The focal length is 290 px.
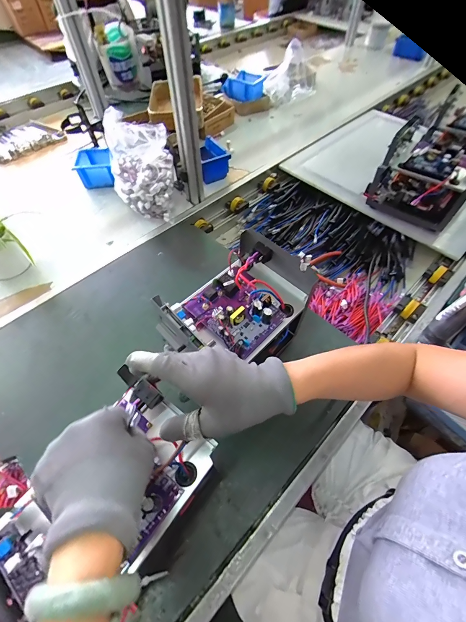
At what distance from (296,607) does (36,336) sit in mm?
656

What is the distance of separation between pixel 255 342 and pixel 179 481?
20.0 cm

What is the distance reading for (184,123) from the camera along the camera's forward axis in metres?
0.658

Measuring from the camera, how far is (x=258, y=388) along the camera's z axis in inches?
11.31

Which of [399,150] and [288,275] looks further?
[399,150]

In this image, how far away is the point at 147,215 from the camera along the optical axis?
2.590 ft

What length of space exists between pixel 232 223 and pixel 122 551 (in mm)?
824

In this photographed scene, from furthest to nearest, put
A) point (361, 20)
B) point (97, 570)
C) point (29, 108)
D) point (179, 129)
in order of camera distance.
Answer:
point (361, 20) → point (29, 108) → point (179, 129) → point (97, 570)

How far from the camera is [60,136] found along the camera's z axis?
1175 millimetres

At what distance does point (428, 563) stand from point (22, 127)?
1.771 m

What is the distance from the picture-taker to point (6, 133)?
121.4cm

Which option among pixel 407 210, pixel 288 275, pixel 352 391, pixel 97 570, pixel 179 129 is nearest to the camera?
pixel 97 570

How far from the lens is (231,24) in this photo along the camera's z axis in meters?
1.773

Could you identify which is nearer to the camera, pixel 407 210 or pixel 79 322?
pixel 79 322

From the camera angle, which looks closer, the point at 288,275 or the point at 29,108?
the point at 288,275

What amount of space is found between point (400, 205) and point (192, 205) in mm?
586

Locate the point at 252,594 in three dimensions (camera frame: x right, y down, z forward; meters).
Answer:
(0.032, 0.453, 0.464)

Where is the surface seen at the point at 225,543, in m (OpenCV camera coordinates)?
(-0.011, 0.334, 0.418)

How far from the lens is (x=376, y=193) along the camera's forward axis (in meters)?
0.821

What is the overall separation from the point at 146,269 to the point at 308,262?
1.350ft

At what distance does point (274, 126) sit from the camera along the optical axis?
1190 millimetres

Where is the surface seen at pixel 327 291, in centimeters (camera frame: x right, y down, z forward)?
(24.4, -5.1, 74.7)

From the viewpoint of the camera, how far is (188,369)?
28.3 centimetres
